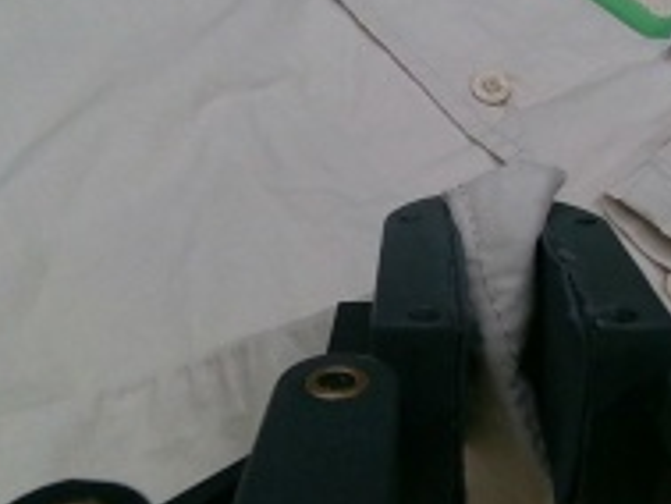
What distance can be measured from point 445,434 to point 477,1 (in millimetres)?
178

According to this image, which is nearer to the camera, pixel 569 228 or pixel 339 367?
pixel 339 367

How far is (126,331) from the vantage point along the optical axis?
179 millimetres

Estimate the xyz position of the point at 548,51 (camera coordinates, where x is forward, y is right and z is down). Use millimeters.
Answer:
(214, 61, -58)

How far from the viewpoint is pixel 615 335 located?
77 millimetres

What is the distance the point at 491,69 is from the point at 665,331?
5.84 inches

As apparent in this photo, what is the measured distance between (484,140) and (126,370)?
0.337ft

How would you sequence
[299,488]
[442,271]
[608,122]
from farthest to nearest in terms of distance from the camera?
[608,122] → [442,271] → [299,488]

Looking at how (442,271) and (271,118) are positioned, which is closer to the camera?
(442,271)

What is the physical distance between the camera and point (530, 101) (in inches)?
8.03

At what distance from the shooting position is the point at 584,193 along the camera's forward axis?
18.4cm

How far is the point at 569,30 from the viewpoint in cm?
21.8

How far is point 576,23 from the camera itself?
219 mm

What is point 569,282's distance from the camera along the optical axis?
0.288 ft

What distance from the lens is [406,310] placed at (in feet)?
0.28

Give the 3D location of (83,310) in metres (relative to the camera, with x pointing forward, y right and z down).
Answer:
(0.183, -0.056, 0.013)

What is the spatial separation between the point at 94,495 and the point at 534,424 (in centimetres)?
5.4

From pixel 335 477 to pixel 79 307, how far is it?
0.443 ft

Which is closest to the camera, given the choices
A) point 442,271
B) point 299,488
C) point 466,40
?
point 299,488

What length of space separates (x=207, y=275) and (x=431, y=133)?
6.9cm

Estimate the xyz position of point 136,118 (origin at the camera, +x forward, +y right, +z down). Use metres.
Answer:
(0.213, -0.052, -0.036)

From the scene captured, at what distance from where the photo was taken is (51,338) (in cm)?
18.0
